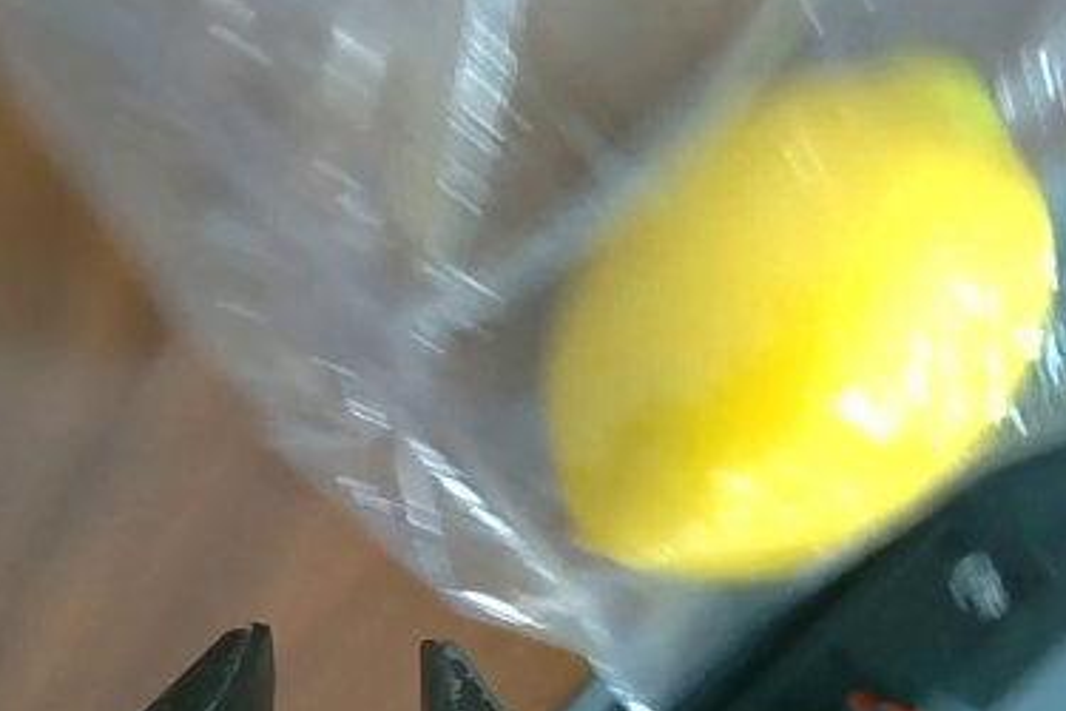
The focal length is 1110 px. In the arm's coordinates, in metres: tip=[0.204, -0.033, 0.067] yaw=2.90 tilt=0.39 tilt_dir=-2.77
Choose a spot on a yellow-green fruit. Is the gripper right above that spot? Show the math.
Yellow-green fruit: at (800, 331)
Going straight down, the gripper lands at: (249, 430)
Gap right in the picture ≈ 0.074 m
Gap up in the picture ≈ 0.031 m
Picture right, in the arm's axes = (cos(yaw), sin(yaw)) = (cos(2.90), sin(2.90)) = (-0.971, 0.239)
Picture up, in the arm's axes = (-sin(yaw), cos(yaw)) = (-0.239, -0.971)
Move = gap right × picture right + gap up × picture up = 0.074 × (-0.971, 0.239) + 0.031 × (-0.239, -0.971) = (-0.079, -0.012) m
New position = tip + move = (0.204, -0.033) + (-0.079, -0.012) = (0.125, -0.045) m
Distance to move = √((-0.079)² + (-0.012)²) = 0.080 m
Lined up (within 0.02 m)? 0.080 ≥ 0.02, so no
